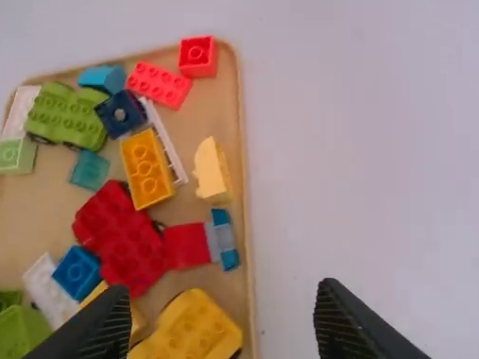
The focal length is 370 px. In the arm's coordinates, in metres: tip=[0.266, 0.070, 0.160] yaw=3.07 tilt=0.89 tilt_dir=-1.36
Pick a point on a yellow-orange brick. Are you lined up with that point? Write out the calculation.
Yellow-orange brick: at (145, 167)
Going straight down, the gripper lands at: (309, 311)
Gap right in the image ≈ -0.119 m
Gap up in the image ≈ 0.113 m
Image right, in the arm's axes = (cos(yaw), sin(yaw)) = (cos(3.07), sin(3.07)) = (-0.997, 0.072)
Image up, in the arm's axes = (-sin(yaw), cos(yaw)) = (-0.072, -0.997)
Move = gap right · image right + gap up · image up = -0.119 · (-0.997, 0.072) + 0.113 · (-0.072, -0.997) = (0.111, -0.121) m
New position = tip + move = (0.266, 0.070) + (0.111, -0.121) = (0.377, -0.051) m
Length of the move = √(0.111² + (-0.121)²) = 0.164 m
Lined up (within 0.02 m)? 0.164 ≥ 0.02, so no
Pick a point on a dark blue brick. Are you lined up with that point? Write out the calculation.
Dark blue brick: at (120, 111)
Going straight down, the gripper lands at: (309, 311)
Gap right in the image ≈ -0.139 m
Gap up in the image ≈ 0.160 m
Image right, in the arm's axes = (cos(yaw), sin(yaw)) = (cos(3.07), sin(3.07)) = (-0.997, 0.072)
Image up, in the arm's axes = (-sin(yaw), cos(yaw)) = (-0.072, -0.997)
Move = gap right · image right + gap up · image up = -0.139 · (-0.997, 0.072) + 0.160 · (-0.072, -0.997) = (0.127, -0.170) m
New position = tip + move = (0.266, 0.070) + (0.127, -0.170) = (0.393, -0.100) m
Length of the move = √(0.127² + (-0.170)²) = 0.212 m
Lined up (within 0.02 m)? 0.212 ≥ 0.02, so no
